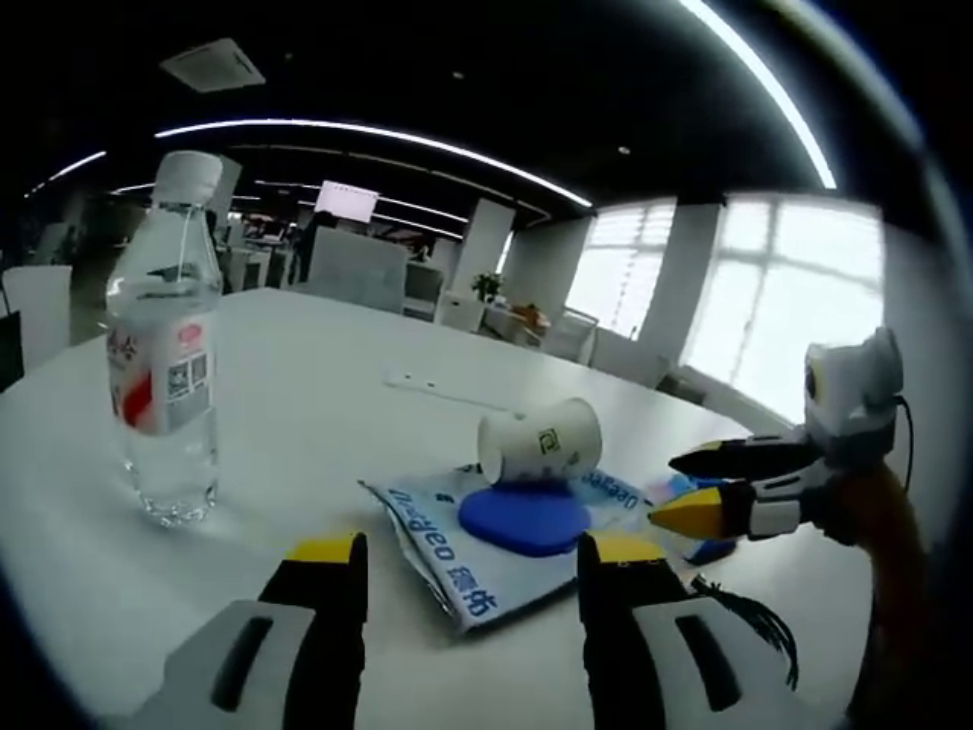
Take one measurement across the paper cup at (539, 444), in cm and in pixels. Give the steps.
Real span ~ 5.2 cm
Endpoints: (533, 412), (546, 479)
Apparent span = sqrt((546 - 533)**2 + (479 - 412)**2) = 68 px
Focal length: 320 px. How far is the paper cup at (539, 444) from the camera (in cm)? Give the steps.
Distance = focal length * real span / apparent span = 320 * 5.2 / 68 = 24.5 cm
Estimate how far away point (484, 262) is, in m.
5.578
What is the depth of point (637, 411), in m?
0.698
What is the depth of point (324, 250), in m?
1.117
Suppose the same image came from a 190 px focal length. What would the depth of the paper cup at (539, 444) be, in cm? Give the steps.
Distance = focal length * real span / apparent span = 190 * 5.2 / 68 = 14.5 cm
